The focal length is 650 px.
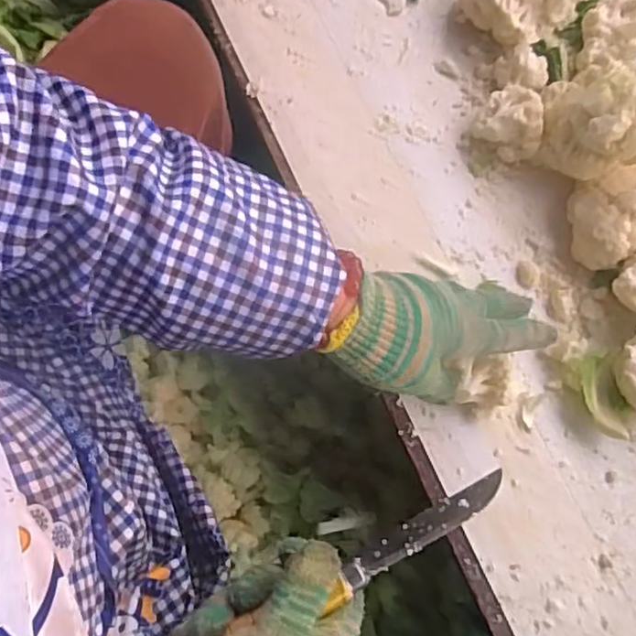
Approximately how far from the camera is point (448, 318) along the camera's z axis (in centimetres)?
40.8

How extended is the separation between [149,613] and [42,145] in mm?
263

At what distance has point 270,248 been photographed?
0.339 m

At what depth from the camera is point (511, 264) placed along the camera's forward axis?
54.3cm

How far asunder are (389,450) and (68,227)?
499mm

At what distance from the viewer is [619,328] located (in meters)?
0.519

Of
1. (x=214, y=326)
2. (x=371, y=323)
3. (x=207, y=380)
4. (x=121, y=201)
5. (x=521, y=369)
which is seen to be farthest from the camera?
(x=207, y=380)

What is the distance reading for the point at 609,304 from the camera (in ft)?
1.742

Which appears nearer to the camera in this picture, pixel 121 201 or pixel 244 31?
pixel 121 201

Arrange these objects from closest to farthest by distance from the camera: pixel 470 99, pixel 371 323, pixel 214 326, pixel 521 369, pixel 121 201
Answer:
pixel 121 201, pixel 214 326, pixel 371 323, pixel 521 369, pixel 470 99

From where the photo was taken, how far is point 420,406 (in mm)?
497

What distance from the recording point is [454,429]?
494mm

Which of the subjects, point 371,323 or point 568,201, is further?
point 568,201

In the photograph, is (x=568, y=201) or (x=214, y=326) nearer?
(x=214, y=326)

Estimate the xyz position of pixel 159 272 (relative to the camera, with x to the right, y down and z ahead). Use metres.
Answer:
(-0.077, -0.022, 0.312)

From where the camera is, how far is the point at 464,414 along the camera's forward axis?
0.495 metres

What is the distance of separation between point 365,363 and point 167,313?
0.121 metres

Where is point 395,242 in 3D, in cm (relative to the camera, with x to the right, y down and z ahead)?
(6.1, -6.1, 53.8)

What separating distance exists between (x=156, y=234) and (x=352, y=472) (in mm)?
478

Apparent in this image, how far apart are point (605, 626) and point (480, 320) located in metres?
0.234

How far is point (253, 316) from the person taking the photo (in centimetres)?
34.0

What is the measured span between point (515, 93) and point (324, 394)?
1.117 feet

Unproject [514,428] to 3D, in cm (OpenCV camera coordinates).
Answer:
(14.5, 8.3, 49.9)
